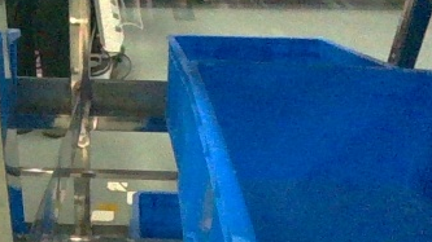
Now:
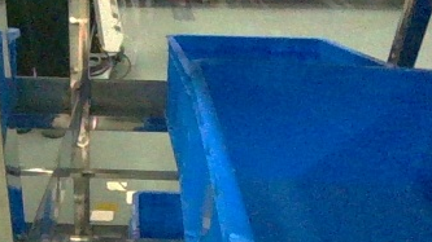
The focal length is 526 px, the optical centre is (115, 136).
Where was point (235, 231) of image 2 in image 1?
[237, 232]
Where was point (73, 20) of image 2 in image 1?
[73, 20]
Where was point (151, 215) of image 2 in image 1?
[151, 215]
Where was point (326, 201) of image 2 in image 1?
[326, 201]
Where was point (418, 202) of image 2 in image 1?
[418, 202]
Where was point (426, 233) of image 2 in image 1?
[425, 233]
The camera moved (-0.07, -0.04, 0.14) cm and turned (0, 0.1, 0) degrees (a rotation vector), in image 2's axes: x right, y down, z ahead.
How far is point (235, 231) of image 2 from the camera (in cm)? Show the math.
Match in image 1: (237, 232)
Lens distortion: small
With the camera's turn undone = (237, 232) rotated by (0, -0.1, 0) degrees = (236, 232)
Parallax in x = 236 - 235 = 1 px, too small to triangulate
Depth ≈ 29.5 cm
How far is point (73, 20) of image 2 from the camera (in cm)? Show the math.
Match in image 1: (73, 20)
Lens distortion: small
With the camera's turn undone = (73, 20) rotated by (0, -0.1, 0) degrees = (72, 20)
Parallax in x = 72 - 73 = -1 px, too small to triangulate
Depth ≈ 102.6 cm
